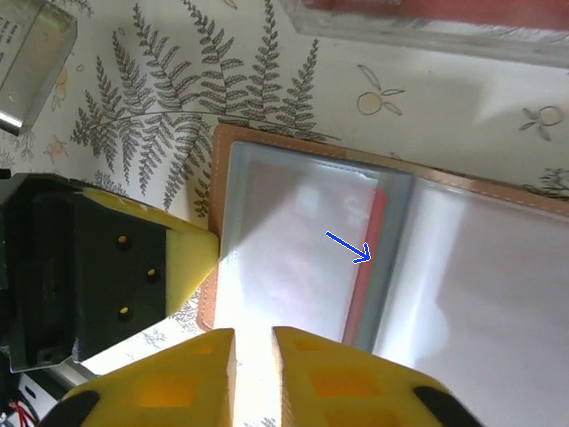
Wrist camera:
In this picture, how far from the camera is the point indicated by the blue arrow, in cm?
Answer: Around 13.4 cm
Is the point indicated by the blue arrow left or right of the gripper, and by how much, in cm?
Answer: Right: 3.9 cm
